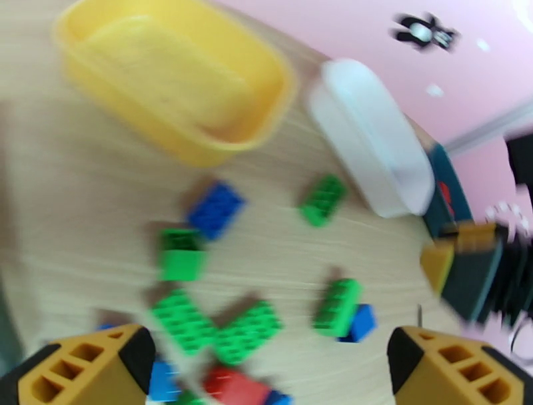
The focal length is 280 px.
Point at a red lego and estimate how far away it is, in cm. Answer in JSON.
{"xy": [230, 387], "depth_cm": 18.1}
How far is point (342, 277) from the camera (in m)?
0.319
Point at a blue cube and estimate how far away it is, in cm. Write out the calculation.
Position in the image: (213, 214)
Opposite edges: (203, 200), (230, 223)
Size in the image = √((230 − 203)² + (223 − 200)²) = 35 px
Physical size ≈ 3.1 cm
Distance from the camera = focal length × physical size ÷ size in the image = 280 × 3.1 ÷ 35 = 24.8 cm
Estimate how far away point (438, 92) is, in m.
0.516
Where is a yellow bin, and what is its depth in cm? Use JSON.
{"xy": [176, 68], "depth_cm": 27.2}
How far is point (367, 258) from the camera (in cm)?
35.5
